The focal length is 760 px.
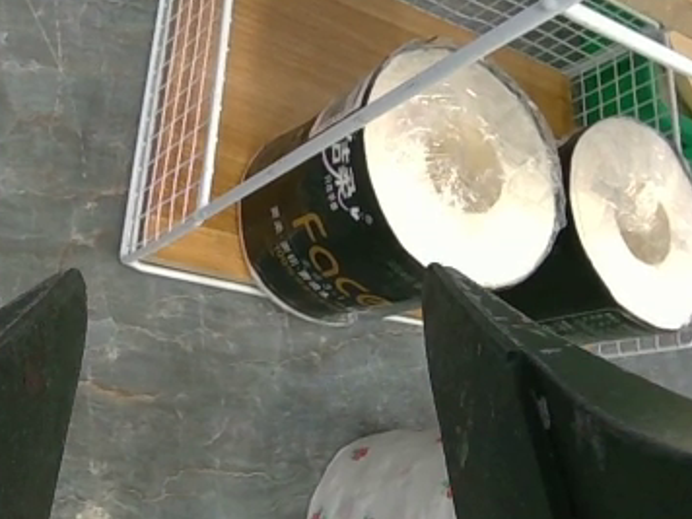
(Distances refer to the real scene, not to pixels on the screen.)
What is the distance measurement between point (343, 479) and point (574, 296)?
132 millimetres

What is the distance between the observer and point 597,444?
78mm

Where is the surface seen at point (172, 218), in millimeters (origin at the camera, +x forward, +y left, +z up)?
(315, 73, 17)

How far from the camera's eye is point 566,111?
1.758 ft

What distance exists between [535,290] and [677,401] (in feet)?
0.91

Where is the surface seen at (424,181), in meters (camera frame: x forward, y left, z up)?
(0.286, -0.029, 0.029)

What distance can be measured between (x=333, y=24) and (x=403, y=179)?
0.18 metres

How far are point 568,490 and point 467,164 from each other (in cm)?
22.5

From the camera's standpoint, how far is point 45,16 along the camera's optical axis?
33.3 centimetres

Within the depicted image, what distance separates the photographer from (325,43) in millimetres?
416

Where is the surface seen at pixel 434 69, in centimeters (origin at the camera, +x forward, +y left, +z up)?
(17.2, -2.0, 4.3)

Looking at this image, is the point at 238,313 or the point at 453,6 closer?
the point at 238,313

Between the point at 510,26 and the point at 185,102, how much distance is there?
0.687ft

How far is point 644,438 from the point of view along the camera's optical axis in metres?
0.07

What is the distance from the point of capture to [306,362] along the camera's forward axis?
1.244 ft

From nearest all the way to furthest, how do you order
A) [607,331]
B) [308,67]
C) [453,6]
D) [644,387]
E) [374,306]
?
[644,387] → [374,306] → [607,331] → [308,67] → [453,6]

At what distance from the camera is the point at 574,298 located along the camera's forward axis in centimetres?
35.0

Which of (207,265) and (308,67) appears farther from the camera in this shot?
(308,67)

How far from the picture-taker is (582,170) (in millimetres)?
345

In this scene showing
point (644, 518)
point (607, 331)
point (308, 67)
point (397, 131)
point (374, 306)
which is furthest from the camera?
point (308, 67)

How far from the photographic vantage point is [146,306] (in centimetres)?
33.6

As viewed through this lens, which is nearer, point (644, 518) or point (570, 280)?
point (644, 518)

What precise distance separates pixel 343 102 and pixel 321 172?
0.096 ft
